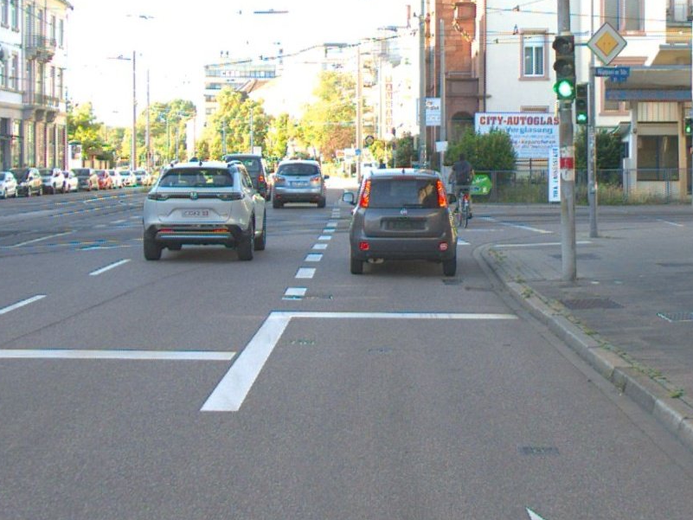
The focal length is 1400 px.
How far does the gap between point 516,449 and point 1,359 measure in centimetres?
529

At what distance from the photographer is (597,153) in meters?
65.6

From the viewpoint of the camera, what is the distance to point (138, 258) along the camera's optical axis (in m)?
23.6

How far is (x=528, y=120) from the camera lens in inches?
2548

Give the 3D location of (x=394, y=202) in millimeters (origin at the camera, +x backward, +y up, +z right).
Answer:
(-20312, 789, 709)

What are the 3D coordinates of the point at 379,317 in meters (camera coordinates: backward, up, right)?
(-15.27, -0.59, 0.37)

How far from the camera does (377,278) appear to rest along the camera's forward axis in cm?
2034

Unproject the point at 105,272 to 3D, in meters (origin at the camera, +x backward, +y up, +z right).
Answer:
(-20.95, -0.16, -3.55)

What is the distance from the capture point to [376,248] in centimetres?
2032

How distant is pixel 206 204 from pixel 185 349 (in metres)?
9.76

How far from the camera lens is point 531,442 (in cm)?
821

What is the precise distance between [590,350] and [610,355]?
70 centimetres

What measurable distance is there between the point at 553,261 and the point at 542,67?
2029 inches

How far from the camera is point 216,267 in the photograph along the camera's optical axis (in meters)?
21.6

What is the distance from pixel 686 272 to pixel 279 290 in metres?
5.53

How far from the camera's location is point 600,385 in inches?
405

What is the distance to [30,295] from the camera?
17.5 meters
